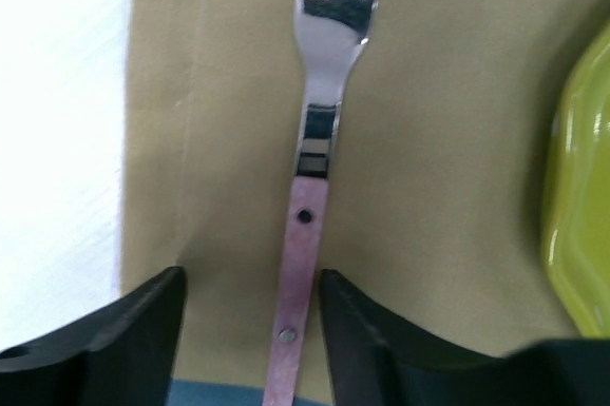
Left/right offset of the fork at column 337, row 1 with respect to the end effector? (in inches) right 1.0 in
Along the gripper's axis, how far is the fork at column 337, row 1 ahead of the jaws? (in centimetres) roughly 4.4 cm
